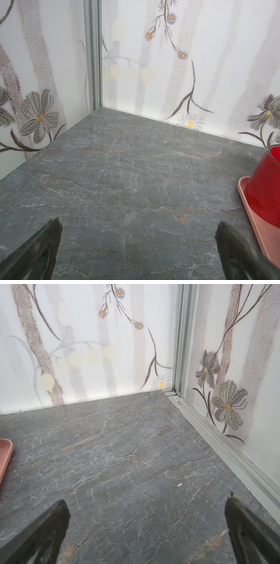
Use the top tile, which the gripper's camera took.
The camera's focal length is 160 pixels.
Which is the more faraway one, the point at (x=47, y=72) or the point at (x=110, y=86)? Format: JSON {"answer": "point at (x=110, y=86)"}
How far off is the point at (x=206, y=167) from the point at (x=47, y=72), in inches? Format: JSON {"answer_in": 15.2}
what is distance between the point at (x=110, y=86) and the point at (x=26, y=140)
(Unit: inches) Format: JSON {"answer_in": 11.1}
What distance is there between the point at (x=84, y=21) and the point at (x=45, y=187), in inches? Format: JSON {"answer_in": 15.2}
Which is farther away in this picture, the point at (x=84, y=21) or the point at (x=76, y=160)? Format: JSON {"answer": "point at (x=84, y=21)"}
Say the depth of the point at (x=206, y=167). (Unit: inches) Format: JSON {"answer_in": 12.8}
